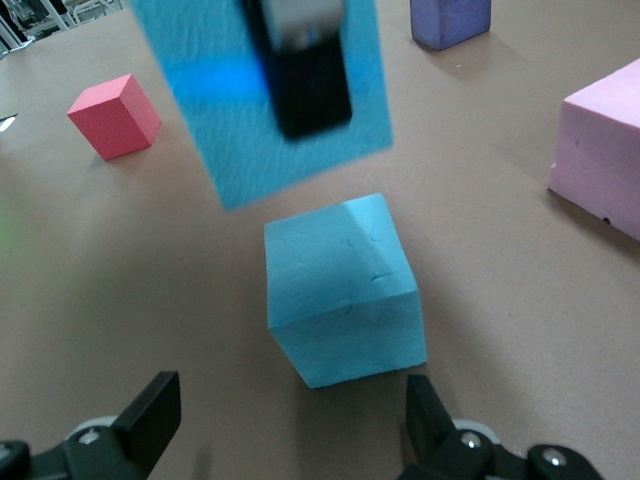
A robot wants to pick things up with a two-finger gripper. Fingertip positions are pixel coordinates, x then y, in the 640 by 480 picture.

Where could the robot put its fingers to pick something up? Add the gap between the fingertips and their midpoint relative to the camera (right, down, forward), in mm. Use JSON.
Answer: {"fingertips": [[262, 321], [427, 260]], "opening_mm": 87, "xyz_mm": [11, 24, 191]}

